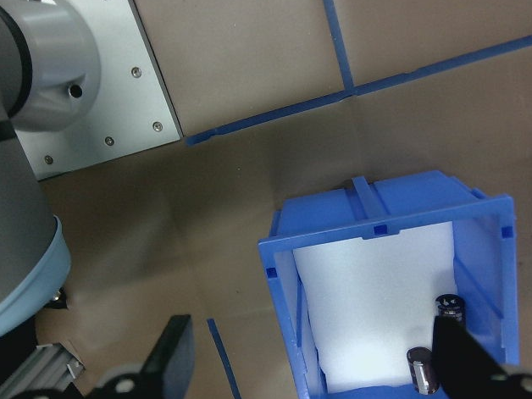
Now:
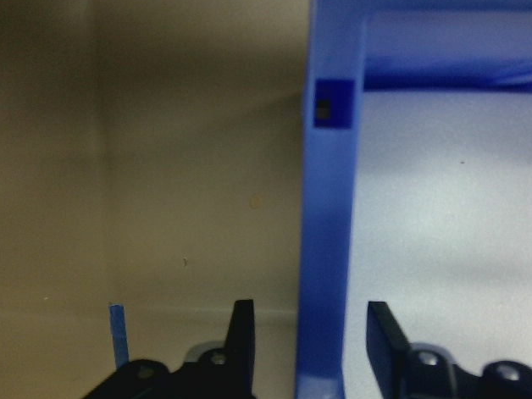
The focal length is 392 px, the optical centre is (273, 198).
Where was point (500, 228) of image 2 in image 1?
[372, 249]
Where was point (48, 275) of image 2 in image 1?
[175, 312]
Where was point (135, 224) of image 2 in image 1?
[210, 280]
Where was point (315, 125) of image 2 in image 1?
[268, 277]
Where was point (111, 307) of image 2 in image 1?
[209, 320]
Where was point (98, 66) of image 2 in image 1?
[175, 216]
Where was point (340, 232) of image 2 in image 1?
[282, 300]
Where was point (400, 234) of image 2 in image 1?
[330, 261]
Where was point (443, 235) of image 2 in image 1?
[349, 258]
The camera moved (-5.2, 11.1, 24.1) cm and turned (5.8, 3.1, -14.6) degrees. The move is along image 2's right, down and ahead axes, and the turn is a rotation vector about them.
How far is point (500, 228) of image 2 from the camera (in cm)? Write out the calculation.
Same point in image 1: (372, 249)
Lens distortion: small
With the camera's turn undone = (372, 249) rotated by (-5.8, -3.1, 14.6) degrees = (331, 310)
Parallax in x = 331 - 500 = -169 px
Pixels from centre = 331 - 273 = 58 px
Depth = (focal length * move right - pixels from centre * move ahead) / parallax = (392 * (-5.2) - 58 * 24.1) / (-169) = (-2038.4 - 1397.8) / (-169) = -3436.2 / (-169) = 20.3 cm
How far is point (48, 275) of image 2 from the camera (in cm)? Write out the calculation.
Same point in image 1: (175, 312)
Lens distortion: small
With the camera's turn undone = (175, 312) rotated by (-5.8, -3.1, 14.6) degrees = (117, 325)
Parallax in x = 117 - 48 = 69 px
Pixels from centre = 117 - 273 = -156 px
Depth = (focal length * move right - pixels from centre * move ahead) / parallax = (392 * (-5.2) - (-156) * 24.1) / 69 = (-2038.4 - (-3759.6)) / 69 = 1721.2 / 69 = 24.9 cm
